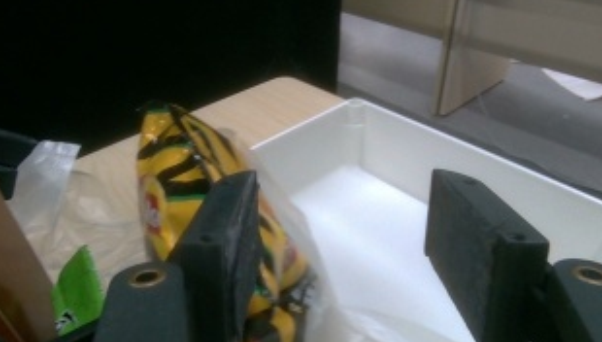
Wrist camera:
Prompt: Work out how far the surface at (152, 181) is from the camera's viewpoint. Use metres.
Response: around 0.195 metres

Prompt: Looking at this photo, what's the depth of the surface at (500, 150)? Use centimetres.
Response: around 165.9 centimetres

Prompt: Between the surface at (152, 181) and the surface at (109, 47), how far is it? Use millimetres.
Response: around 1185 millimetres

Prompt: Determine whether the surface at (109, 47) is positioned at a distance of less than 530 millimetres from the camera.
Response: no

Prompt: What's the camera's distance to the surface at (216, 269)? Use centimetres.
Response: around 7.0 centimetres

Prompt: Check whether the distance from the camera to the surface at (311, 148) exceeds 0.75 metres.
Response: no

